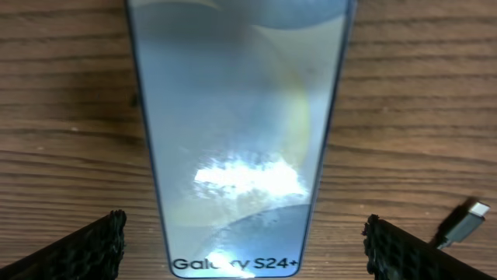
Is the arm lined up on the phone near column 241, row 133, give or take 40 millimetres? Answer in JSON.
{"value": true}
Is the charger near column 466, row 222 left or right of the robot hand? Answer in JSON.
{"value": "right"}
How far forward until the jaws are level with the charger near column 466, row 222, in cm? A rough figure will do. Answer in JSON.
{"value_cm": 3}
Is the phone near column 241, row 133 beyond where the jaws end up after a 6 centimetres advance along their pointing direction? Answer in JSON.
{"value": false}
